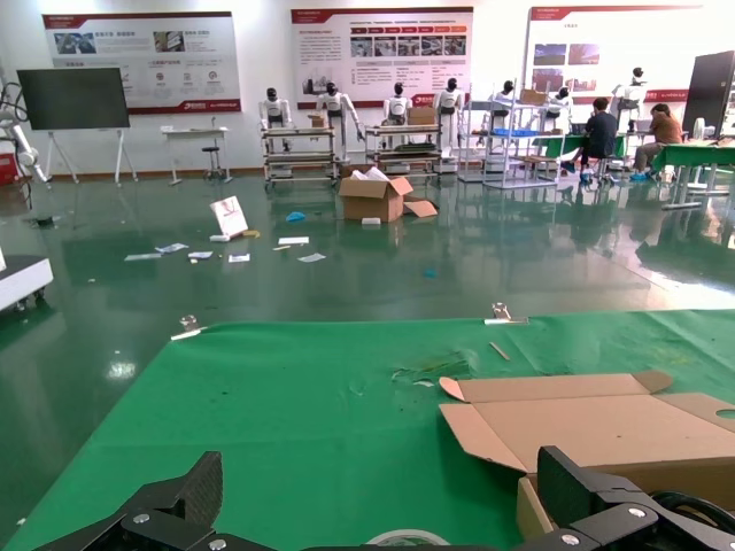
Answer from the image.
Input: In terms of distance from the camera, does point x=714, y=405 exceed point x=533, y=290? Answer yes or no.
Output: No.
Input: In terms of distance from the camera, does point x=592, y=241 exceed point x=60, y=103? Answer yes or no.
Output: No.
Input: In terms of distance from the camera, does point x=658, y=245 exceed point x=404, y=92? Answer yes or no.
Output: No.
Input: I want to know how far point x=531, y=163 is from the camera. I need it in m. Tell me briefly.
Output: The camera is 5.8 m from point x=531, y=163.
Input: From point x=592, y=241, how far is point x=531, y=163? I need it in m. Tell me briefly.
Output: approx 2.5 m
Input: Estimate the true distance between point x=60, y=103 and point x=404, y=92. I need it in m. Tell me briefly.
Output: Around 4.2 m.
